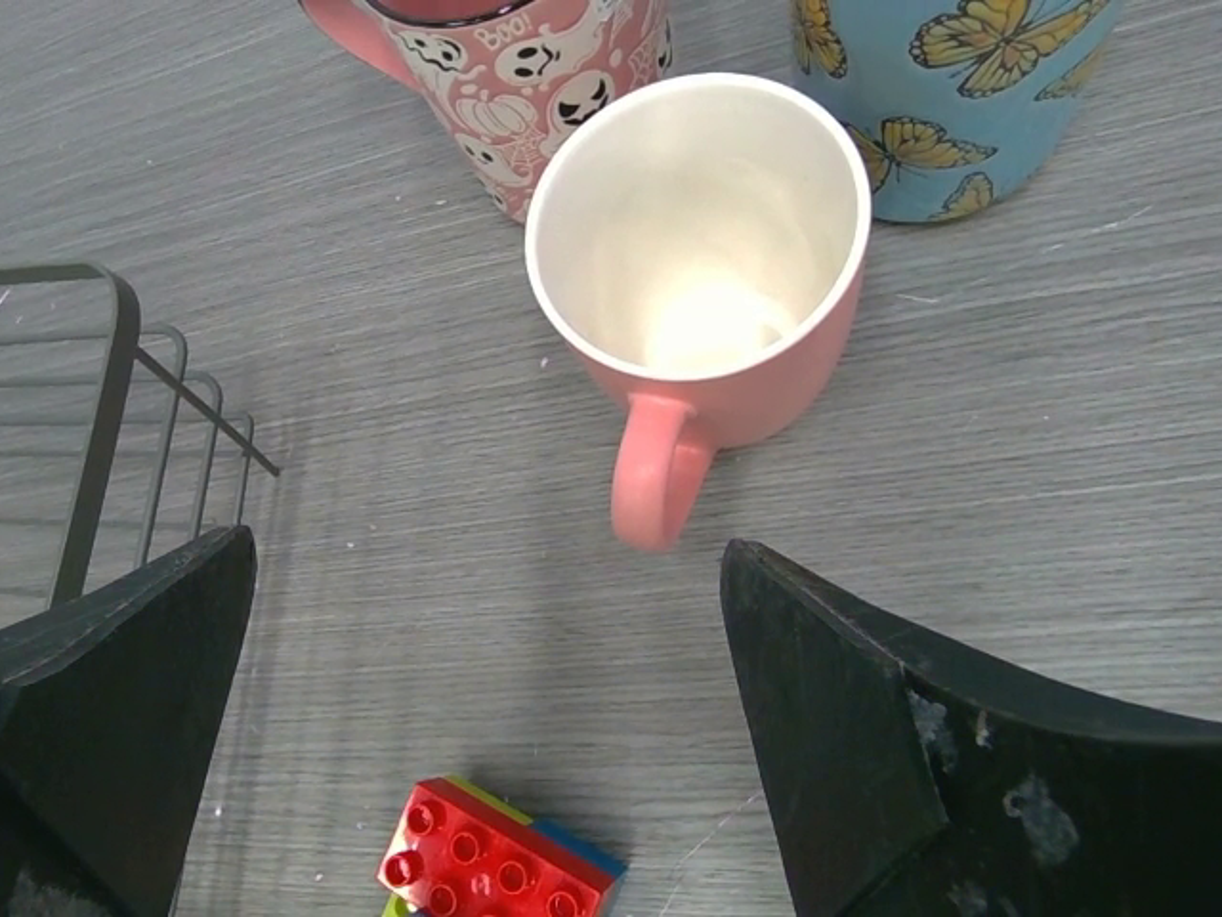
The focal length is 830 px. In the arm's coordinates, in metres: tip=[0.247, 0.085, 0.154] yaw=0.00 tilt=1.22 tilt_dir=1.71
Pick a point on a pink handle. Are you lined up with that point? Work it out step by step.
Pink handle: pixel (663, 463)
Spot straight below the gripper: (642, 633)
Error right in the image ≈ 0.025 m
Error up in the image ≈ 0.030 m
Image right, in the arm's axes = (cos(yaw), sin(yaw)) = (cos(0.00), sin(0.00)) = (1.000, 0.000)
Image up, in the arm's axes = (-sin(yaw), cos(yaw)) = (0.000, 1.000)
Move = error right · image right + error up · image up = 0.025 · (1.000, 0.000) + 0.030 · (0.000, 1.000) = (0.025, 0.030) m
New position = tip + move = (0.247, 0.085) + (0.025, 0.030) = (0.272, 0.115) m
Distance to move = √(0.025² + 0.030²) = 0.039 m
Lined up (within 0.02 m)? 0.039 ≥ 0.02, so no
